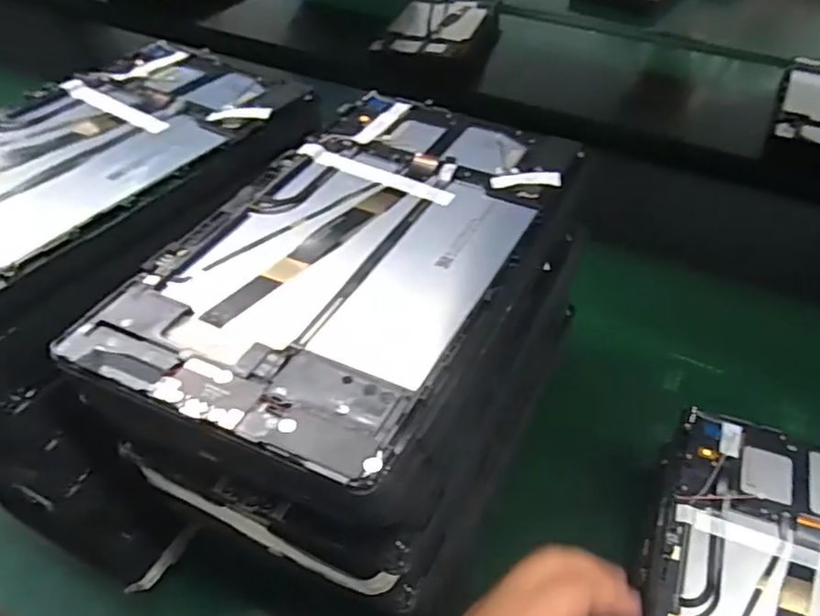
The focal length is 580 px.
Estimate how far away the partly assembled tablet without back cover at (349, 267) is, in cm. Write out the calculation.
Edges: (51, 356), (581, 151)
Real size ≈ 27.4 cm
Size in the image = sqrt((581 - 51)^2 + (356 - 151)^2) = 568 px
Distance from the camera = focal length * real size / size in the image = 580 * 27.4 / 568 = 28.0 cm
